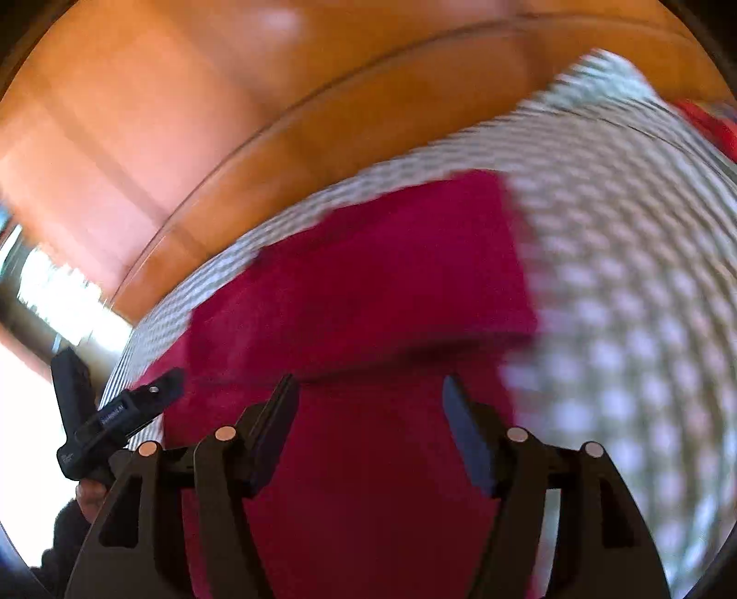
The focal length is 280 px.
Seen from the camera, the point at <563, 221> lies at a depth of 15 centimeters.
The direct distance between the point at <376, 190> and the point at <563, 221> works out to 20 centimeters.
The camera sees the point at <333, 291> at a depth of 23 centimeters.
